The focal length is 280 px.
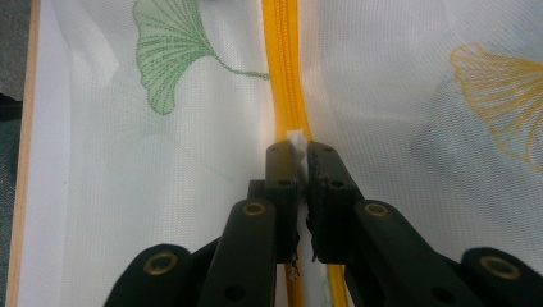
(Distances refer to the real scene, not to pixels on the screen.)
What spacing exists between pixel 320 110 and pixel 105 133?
0.090m

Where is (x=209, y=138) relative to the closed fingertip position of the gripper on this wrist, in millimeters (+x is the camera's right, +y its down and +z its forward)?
(-31, -12, -14)

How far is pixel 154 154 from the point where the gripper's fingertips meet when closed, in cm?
5.9

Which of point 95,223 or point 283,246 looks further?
point 95,223

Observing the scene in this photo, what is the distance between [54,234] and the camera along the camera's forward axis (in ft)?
0.351

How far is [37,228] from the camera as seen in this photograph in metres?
0.107

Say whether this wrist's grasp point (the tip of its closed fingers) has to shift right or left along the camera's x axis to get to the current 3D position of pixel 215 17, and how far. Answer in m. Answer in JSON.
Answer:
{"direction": "left", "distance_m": 0.030}

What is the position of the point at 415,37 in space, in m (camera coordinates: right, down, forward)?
(0.065, -0.052, 0.124)

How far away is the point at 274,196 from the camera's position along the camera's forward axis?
7.3cm

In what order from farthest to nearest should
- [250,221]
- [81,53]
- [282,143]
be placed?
[81,53]
[282,143]
[250,221]

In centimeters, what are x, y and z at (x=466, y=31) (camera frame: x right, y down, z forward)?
(9.1, -5.7, 12.9)

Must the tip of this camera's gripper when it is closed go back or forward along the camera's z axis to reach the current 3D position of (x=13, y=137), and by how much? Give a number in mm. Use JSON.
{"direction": "forward", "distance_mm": 93}

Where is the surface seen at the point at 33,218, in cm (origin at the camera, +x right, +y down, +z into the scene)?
(-9.2, 2.5, 10.7)

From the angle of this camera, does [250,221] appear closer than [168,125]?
Yes

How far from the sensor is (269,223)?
0.064 meters

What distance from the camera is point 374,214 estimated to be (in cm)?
6.6

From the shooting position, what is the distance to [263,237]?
0.199 feet

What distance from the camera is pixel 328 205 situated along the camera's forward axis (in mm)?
72

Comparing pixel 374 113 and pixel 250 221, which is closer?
pixel 250 221

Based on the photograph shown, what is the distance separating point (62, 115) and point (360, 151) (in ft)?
0.402

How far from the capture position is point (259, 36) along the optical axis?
0.325 ft

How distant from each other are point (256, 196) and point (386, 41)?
7.8 centimetres

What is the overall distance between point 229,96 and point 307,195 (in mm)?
45

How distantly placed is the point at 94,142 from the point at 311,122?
9.1cm

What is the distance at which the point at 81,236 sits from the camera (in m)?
0.108

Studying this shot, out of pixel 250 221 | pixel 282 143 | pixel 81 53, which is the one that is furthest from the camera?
pixel 81 53
